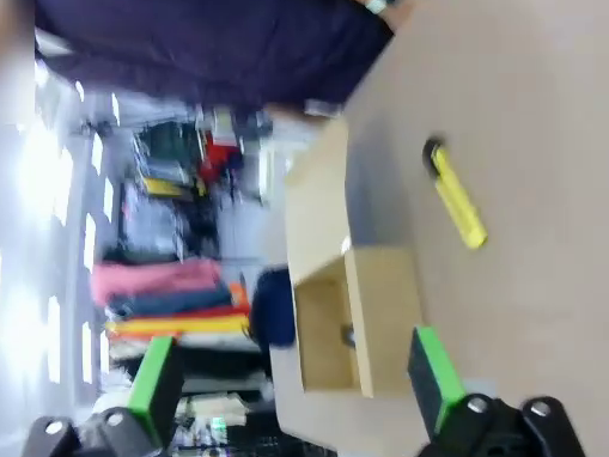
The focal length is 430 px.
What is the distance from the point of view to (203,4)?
547mm

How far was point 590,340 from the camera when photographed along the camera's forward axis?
0.943ft

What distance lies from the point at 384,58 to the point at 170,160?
4.004 meters

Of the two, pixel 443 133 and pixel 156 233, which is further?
pixel 156 233

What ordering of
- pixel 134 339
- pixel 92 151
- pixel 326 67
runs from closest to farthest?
pixel 326 67 < pixel 134 339 < pixel 92 151

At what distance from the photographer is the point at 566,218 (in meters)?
0.318

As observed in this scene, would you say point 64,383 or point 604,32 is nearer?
point 604,32

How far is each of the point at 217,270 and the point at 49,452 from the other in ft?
7.705

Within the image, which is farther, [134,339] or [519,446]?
[134,339]

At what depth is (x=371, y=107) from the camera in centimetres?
63.6

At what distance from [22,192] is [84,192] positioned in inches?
59.13

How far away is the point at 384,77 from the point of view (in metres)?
0.597

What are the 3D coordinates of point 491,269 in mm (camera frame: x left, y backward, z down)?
(-187, -406, 42)

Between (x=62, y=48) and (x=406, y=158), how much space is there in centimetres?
55.2

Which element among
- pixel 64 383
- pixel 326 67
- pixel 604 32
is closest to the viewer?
pixel 604 32

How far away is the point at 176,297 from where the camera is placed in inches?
84.37

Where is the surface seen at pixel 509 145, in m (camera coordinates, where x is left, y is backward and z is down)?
(-0.197, -0.379, -0.078)

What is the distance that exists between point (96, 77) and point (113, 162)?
5.207 m

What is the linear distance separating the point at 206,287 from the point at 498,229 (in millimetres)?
2022

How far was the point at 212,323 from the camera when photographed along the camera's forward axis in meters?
2.110

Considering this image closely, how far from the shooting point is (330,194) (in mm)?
589

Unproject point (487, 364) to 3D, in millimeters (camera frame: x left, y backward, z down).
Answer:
(-188, -404, 140)

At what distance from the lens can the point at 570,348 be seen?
30.8cm
